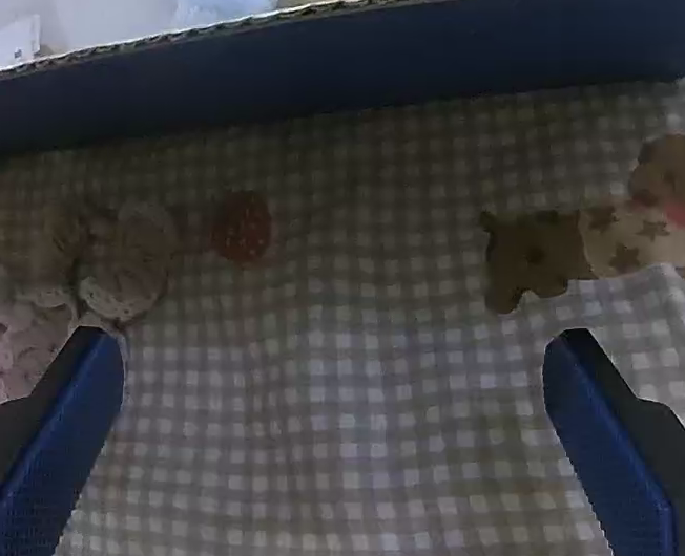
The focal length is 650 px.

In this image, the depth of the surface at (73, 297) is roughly 0.192 m.
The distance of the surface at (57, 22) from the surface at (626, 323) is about 0.222 m.
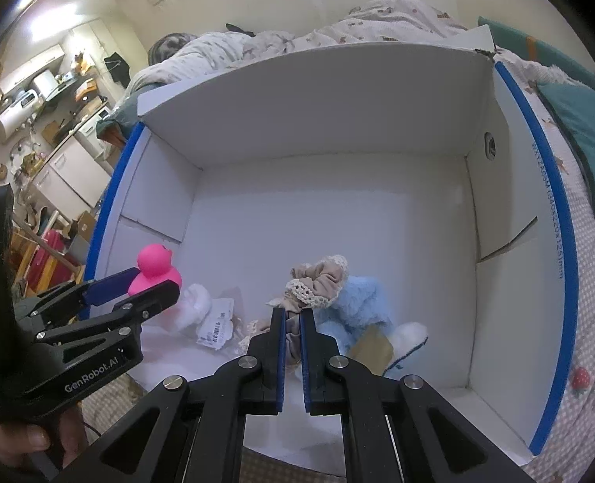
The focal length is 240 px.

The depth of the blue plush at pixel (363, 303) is 0.146 m.
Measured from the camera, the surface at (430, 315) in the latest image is 0.162 m away.
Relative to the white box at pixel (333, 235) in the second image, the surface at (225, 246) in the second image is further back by 0.037 m.
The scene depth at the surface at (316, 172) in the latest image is 0.238 m.
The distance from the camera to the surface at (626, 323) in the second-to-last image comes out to 0.140 m.
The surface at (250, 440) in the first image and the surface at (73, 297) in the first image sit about 0.074 m from each other.
